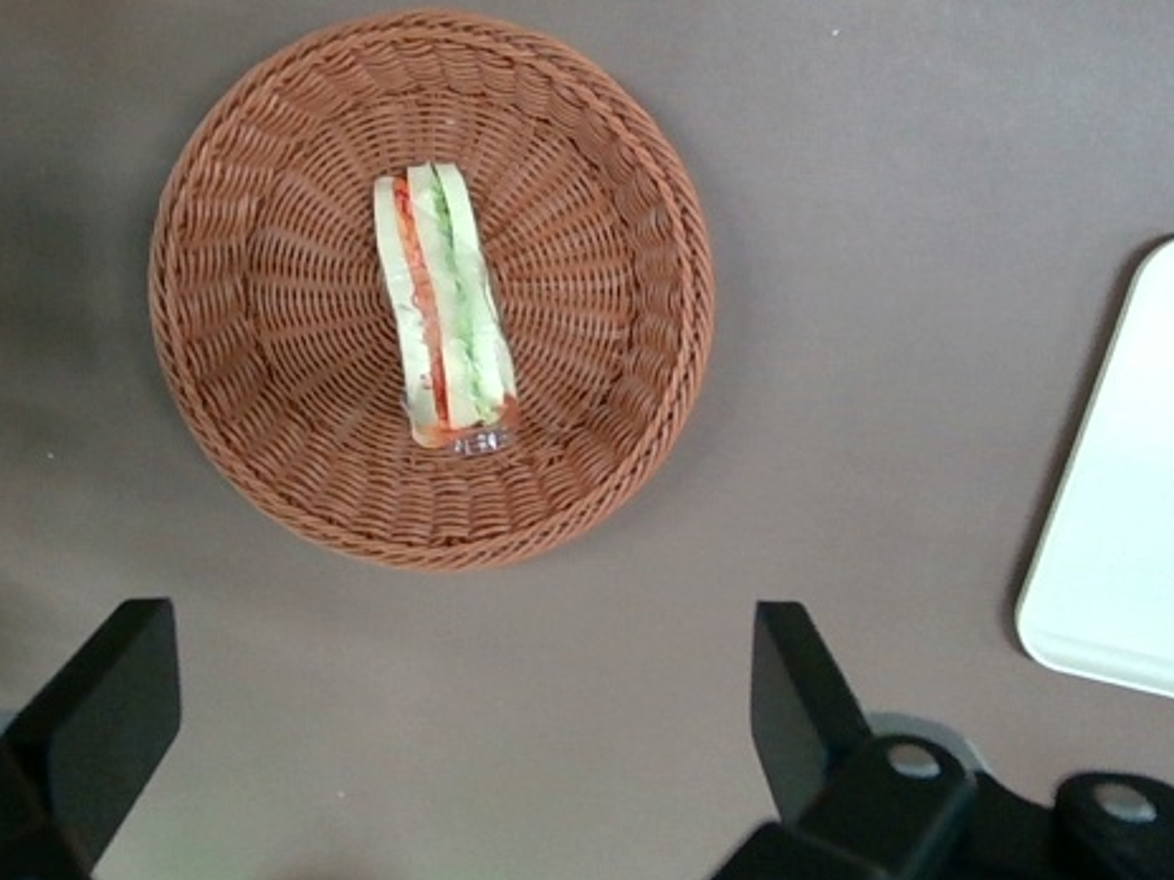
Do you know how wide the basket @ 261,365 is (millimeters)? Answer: 292 mm
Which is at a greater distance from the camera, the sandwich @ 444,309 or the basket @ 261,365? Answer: the basket
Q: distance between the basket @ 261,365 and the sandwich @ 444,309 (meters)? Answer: 0.150 m
